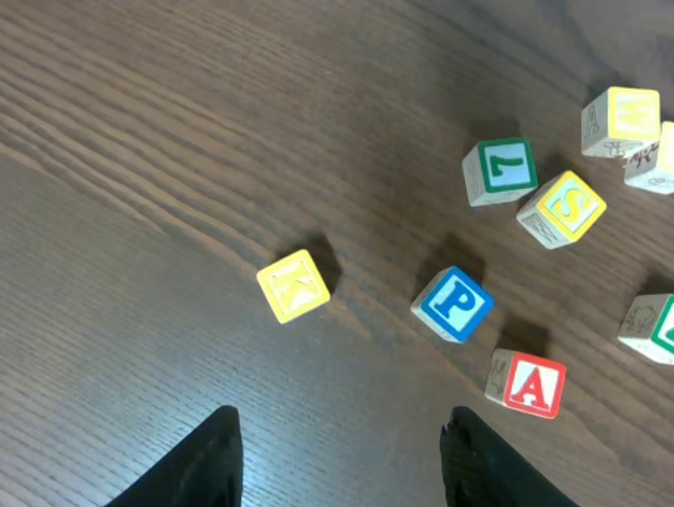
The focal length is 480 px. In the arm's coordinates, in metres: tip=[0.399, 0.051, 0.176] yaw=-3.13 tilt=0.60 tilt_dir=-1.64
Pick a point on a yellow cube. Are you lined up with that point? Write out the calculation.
Yellow cube: pixel (292, 282)
Where the gripper would land if lowered straight down: (318, 368)
Gap right in the image ≈ -0.015 m
Gap up in the image ≈ 0.046 m
Image right, in the arm's axes = (cos(yaw), sin(yaw)) = (cos(-3.13), sin(-3.13)) = (-1.000, -0.012)
Image up, in the arm's axes = (-sin(yaw), cos(yaw)) = (0.012, -1.000)
Move = gap right × image right + gap up × image up = -0.015 × (-1.000, -0.012) + 0.046 × (0.012, -1.000) = (0.016, -0.046) m
Target = tip + move = (0.399, 0.051) + (0.016, -0.046) = (0.415, 0.005) m
Distance to move = √(0.016² + (-0.046)²) = 0.049 m
Lined up (within 0.02 m)? 0.049 ≥ 0.02, so no
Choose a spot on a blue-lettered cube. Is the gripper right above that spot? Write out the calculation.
Blue-lettered cube: pixel (501, 176)
Where the gripper would land if lowered straight down: (318, 368)
Gap right in the image ≈ 0.096 m
Gap up in the image ≈ 0.106 m
Image right, in the arm's axes = (cos(yaw), sin(yaw)) = (cos(-3.13), sin(-3.13)) = (-1.000, -0.012)
Image up, in the arm's axes = (-sin(yaw), cos(yaw)) = (0.012, -1.000)
Move = gap right × image right + gap up × image up = 0.096 × (-1.000, -0.012) + 0.106 × (0.012, -1.000) = (-0.095, -0.107) m
Target = tip + move = (0.399, 0.051) + (-0.095, -0.107) = (0.304, -0.056) m
Distance to move = √((-0.095)² + (-0.107)²) = 0.143 m
Lined up (within 0.02 m)? 0.143 ≥ 0.02, so no
